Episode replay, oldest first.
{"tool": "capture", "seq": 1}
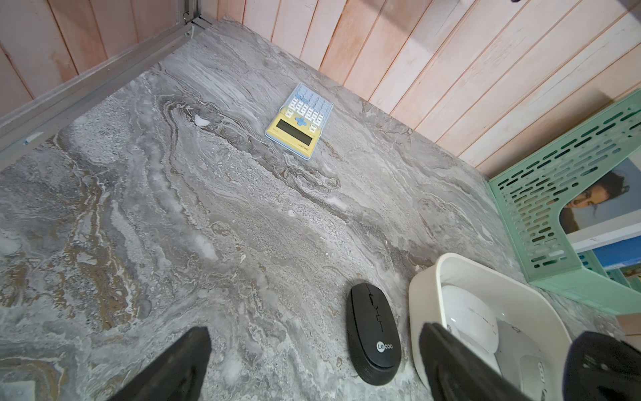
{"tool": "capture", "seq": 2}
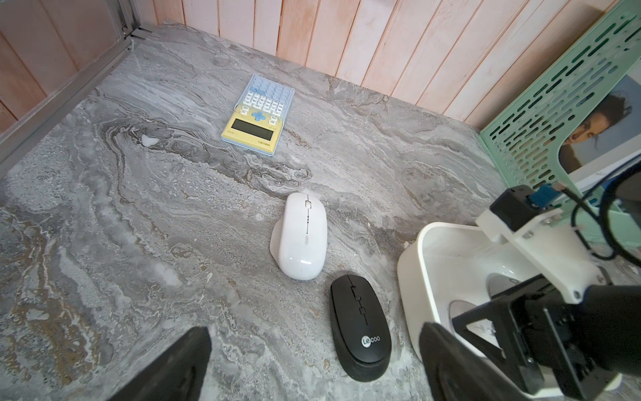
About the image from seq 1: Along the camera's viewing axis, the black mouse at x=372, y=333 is 9.5 inches out.
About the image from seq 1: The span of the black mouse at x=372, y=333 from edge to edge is 2.3 inches.
